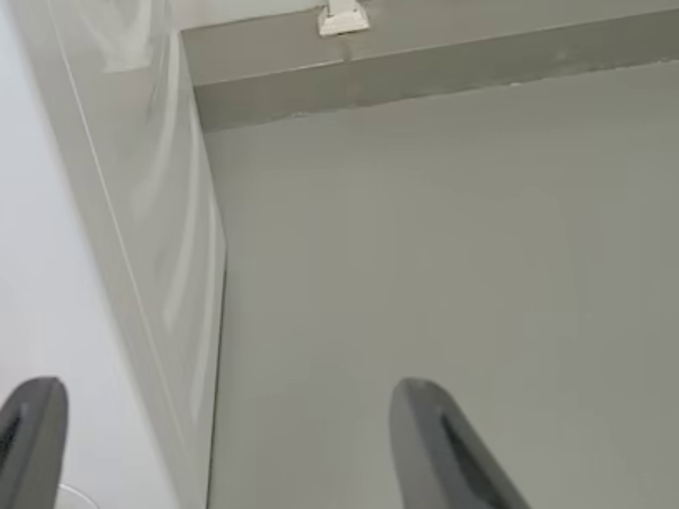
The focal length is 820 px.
### Q: distance between the point at <555, 123> and the point at <308, 140>, in mm? Digits only.
301

### Distance of the point at <308, 140> from the lens, in mm? Digits only.
1089

### Given the point at <89, 142> and the point at <403, 45>, return the one closer to the camera.
point at <89, 142>

### The point at <90, 182> — depth, in mm? Digits only.
419

### What's the 3D distance the point at <403, 45> to the point at <90, 182>, in mm? Digits only.
810

